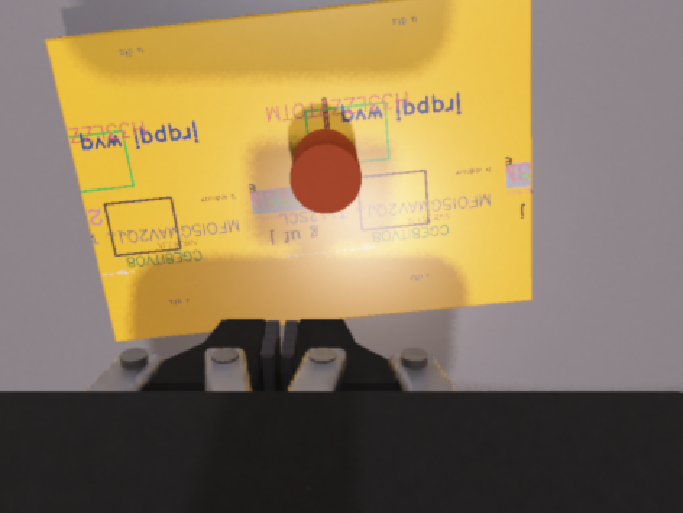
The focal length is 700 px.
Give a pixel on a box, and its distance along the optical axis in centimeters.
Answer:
[233, 132], 27.7 centimeters

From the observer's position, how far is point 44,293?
332mm

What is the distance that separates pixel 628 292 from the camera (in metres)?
0.340

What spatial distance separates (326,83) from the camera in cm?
27.1

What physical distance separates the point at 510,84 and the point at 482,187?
0.136 feet

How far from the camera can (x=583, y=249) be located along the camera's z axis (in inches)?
13.08

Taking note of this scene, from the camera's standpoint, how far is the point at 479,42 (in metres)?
0.268

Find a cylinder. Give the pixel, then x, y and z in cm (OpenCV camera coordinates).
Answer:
(326, 171), at (-0.5, -3.0, 25.2)

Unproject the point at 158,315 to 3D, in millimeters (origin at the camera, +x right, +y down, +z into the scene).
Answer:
(-80, 25, 303)

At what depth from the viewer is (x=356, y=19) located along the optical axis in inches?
10.37

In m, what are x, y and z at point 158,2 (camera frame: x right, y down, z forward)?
(-0.076, -0.105, 0.289)

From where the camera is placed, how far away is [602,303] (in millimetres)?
342

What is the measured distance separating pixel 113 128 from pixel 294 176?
7.9cm

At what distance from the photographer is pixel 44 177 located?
313mm
